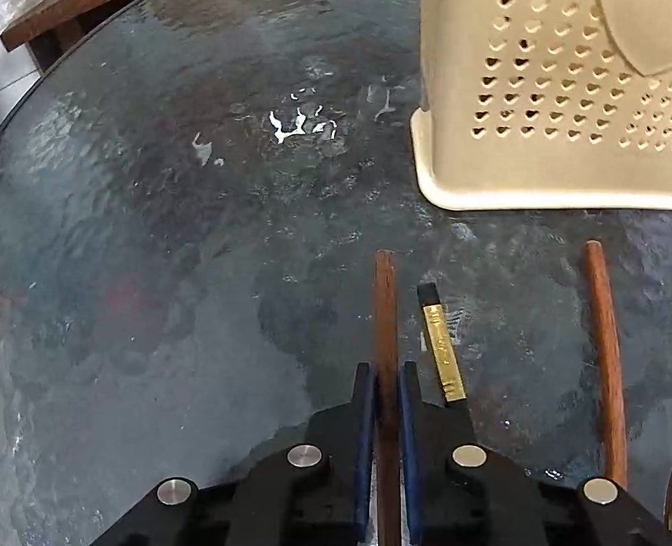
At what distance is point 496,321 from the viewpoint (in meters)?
0.14

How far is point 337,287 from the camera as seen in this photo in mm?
151

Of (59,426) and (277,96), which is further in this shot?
(277,96)

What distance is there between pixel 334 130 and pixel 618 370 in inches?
6.25

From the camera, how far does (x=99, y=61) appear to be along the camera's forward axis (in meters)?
0.28

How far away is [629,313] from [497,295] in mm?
54

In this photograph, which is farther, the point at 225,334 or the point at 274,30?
the point at 274,30

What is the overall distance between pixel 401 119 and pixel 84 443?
197 millimetres

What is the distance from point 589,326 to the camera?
0.430 feet

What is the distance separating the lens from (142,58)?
10.32 inches

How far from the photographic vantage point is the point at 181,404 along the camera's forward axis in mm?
136

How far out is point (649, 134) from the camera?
11.6 cm

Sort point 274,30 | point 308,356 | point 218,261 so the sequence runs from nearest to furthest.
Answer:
point 308,356
point 218,261
point 274,30

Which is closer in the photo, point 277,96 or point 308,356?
point 308,356

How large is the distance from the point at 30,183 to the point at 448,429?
264mm

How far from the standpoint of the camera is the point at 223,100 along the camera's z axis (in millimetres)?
217

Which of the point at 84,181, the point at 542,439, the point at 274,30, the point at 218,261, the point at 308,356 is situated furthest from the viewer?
the point at 274,30

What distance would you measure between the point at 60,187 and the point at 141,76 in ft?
0.33

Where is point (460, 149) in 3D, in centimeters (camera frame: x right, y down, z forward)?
(4.2, -4.3, 13.7)

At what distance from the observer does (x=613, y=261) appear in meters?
0.14

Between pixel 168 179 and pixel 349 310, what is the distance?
112 mm

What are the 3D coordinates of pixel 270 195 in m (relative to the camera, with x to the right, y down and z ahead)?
(-0.028, -0.032, 0.177)

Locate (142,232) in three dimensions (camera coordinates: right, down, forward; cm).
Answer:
(-8.7, -1.8, 17.6)
